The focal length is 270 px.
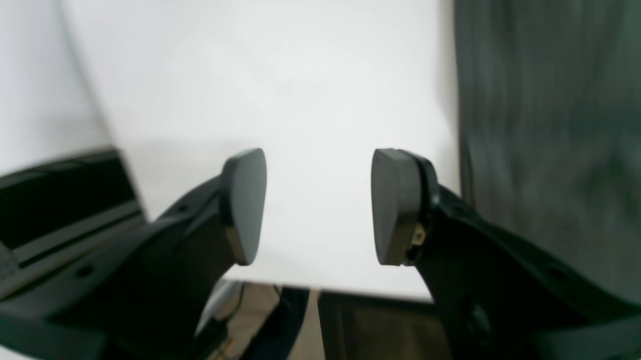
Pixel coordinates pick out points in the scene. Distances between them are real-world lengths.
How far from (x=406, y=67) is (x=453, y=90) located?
3.4 cm

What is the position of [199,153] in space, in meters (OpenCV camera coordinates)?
(-0.126, -0.029, 0.270)

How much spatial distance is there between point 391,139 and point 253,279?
0.679ft

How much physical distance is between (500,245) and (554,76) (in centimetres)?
15.2

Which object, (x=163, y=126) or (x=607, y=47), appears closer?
(x=607, y=47)

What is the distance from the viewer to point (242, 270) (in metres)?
0.295

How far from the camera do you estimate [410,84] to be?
0.602ft

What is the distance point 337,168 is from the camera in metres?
0.220

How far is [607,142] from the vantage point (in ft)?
0.506

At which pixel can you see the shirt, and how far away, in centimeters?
(546, 124), 16.3 centimeters

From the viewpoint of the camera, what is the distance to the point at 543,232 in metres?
0.180

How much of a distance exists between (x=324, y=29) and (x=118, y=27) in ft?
0.704

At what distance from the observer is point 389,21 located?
0.580 feet

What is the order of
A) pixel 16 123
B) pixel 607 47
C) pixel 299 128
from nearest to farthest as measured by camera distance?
pixel 607 47 < pixel 299 128 < pixel 16 123

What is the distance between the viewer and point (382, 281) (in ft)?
0.771

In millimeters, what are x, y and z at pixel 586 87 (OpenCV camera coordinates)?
(148, -54, 152)

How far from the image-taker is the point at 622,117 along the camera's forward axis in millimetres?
149

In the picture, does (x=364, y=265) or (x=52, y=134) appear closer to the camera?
(x=364, y=265)
